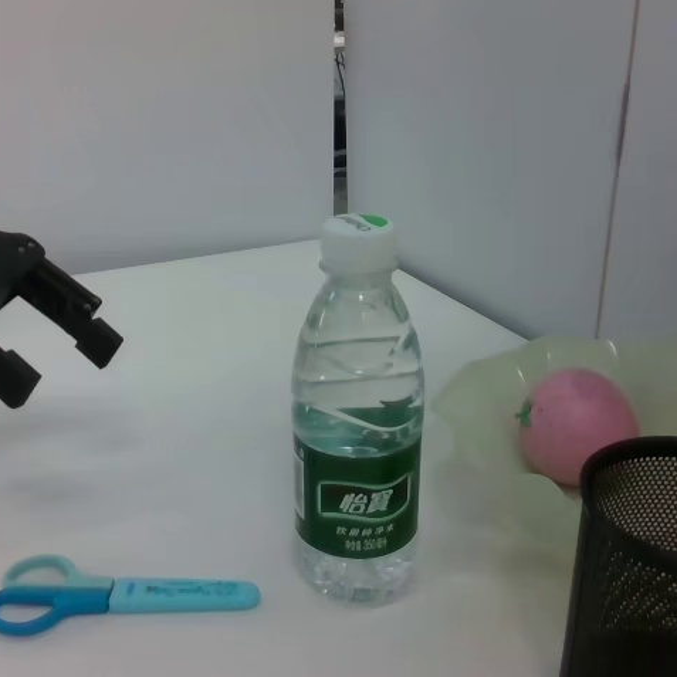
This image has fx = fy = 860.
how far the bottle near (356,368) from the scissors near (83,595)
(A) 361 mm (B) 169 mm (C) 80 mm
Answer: B
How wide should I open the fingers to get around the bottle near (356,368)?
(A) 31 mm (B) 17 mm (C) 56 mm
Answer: C
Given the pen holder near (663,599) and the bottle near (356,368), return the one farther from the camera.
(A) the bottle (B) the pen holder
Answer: A
